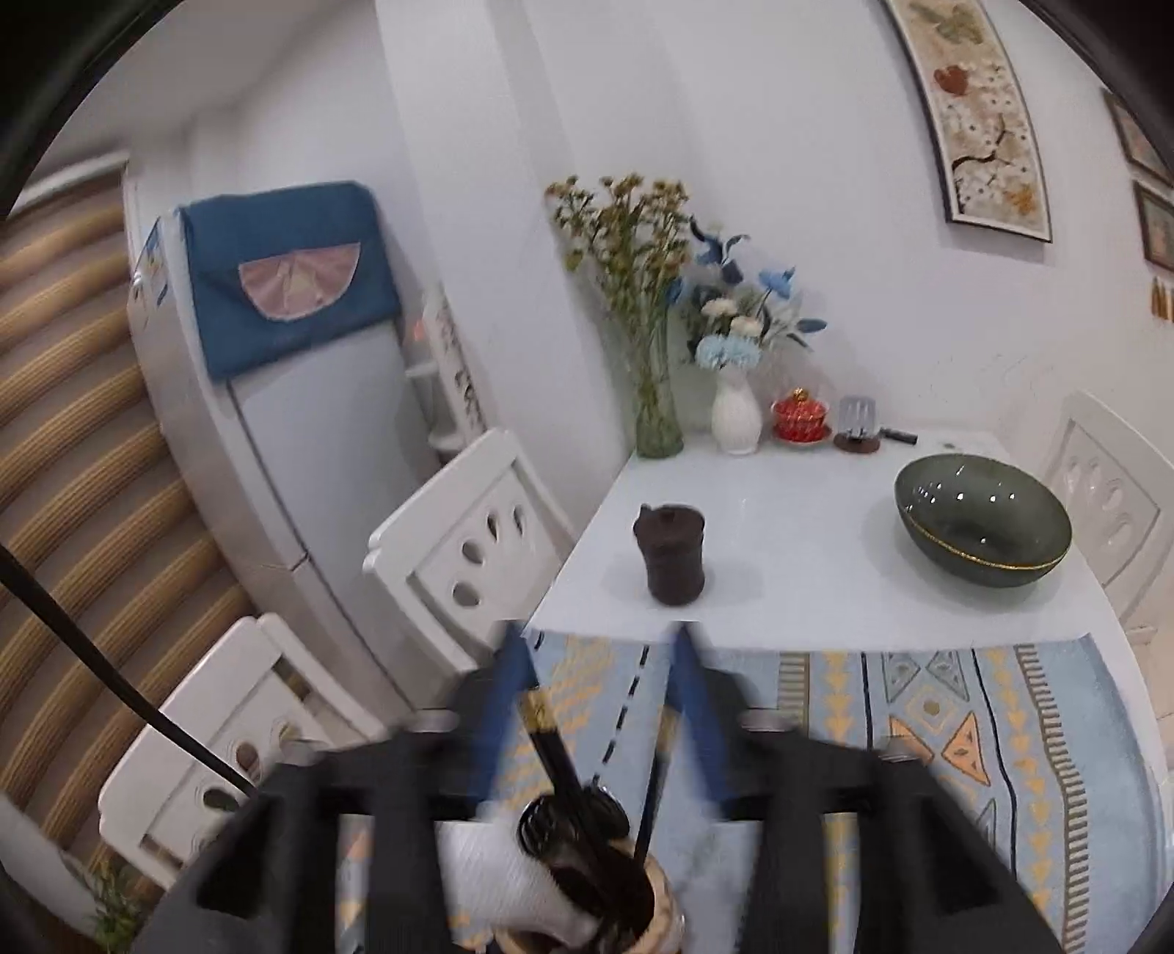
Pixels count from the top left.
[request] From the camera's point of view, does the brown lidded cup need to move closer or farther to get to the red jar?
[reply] farther
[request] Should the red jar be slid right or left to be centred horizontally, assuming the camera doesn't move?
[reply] left
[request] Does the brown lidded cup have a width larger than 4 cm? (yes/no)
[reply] Yes
